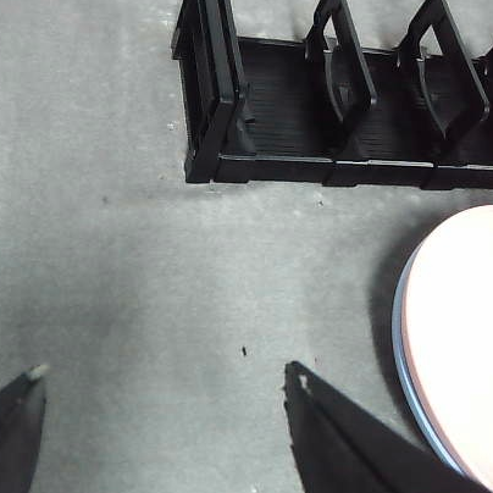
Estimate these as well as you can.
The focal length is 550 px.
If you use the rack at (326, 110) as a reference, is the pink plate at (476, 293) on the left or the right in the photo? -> Right
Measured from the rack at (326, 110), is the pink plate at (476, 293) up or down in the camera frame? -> Down
